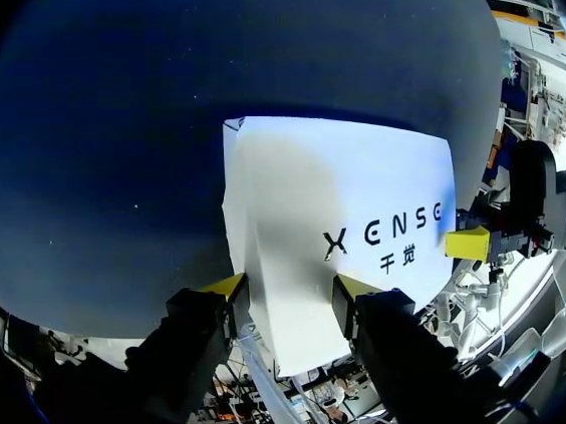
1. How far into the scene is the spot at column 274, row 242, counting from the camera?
around 10.6 centimetres
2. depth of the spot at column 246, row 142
around 9.6 centimetres
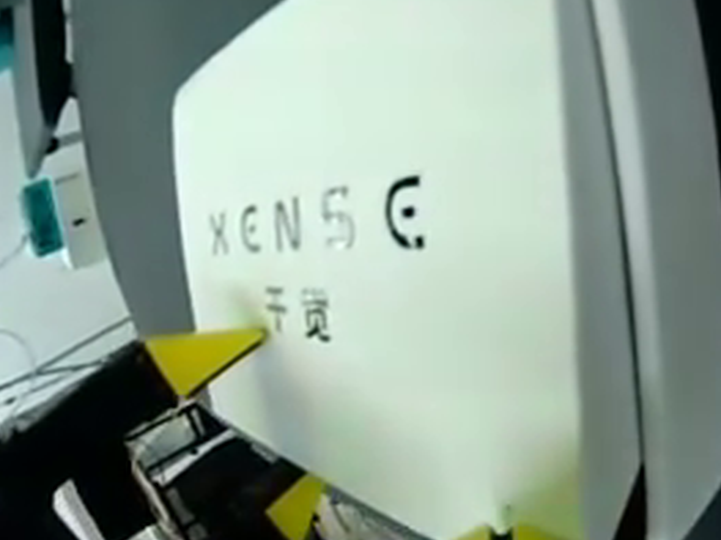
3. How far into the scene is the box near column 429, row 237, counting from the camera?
around 11.1 centimetres
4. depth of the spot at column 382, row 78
around 11.4 centimetres
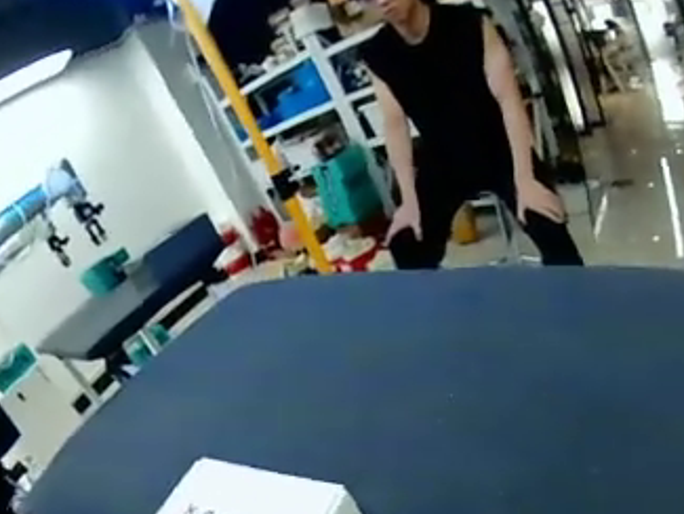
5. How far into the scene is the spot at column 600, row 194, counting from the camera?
around 257.8 centimetres
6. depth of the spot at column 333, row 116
around 321.5 centimetres
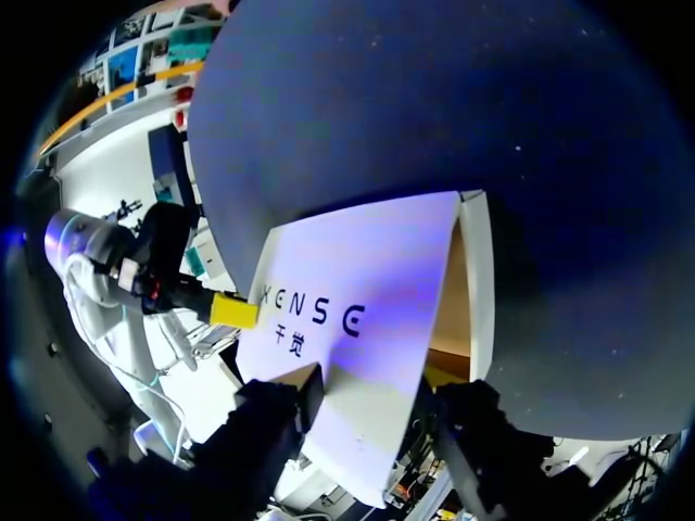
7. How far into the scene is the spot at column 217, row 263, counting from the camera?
around 232.8 centimetres
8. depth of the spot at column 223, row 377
around 269.7 centimetres
